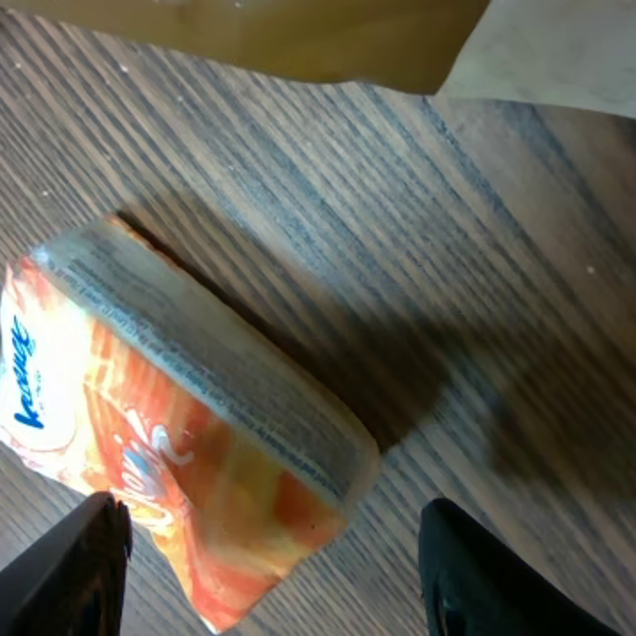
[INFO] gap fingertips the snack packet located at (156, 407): 2.9 centimeters
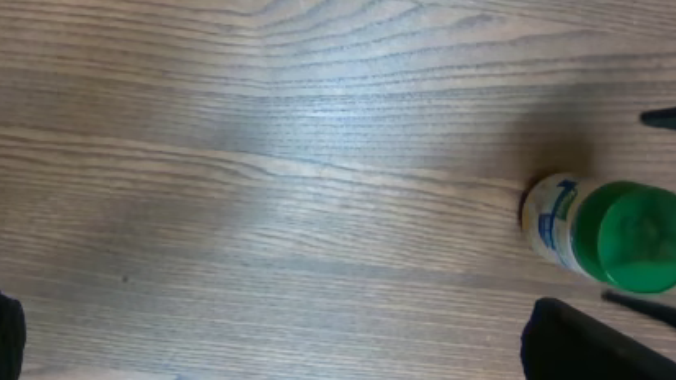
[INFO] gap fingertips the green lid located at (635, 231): 28.6 centimeters
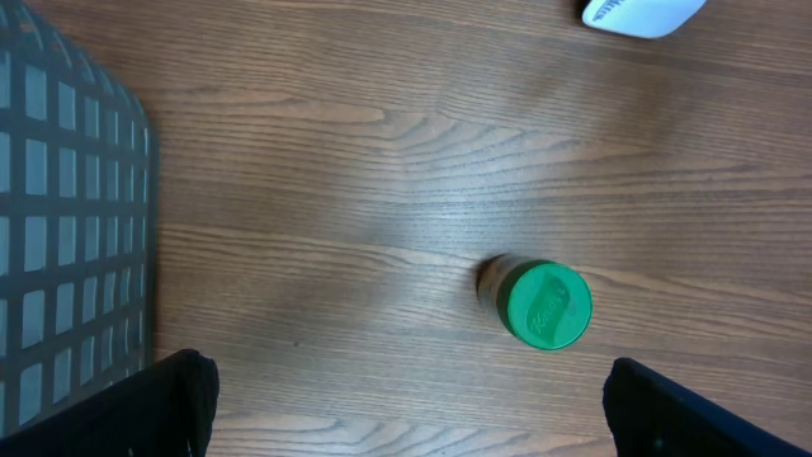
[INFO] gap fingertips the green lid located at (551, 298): 23.3 centimeters
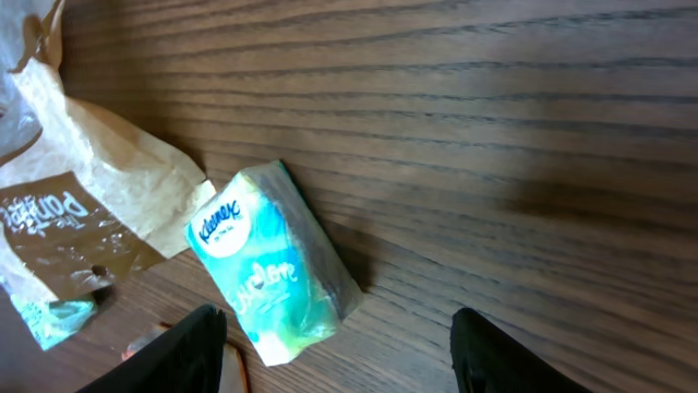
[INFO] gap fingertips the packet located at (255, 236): 5.9 centimeters
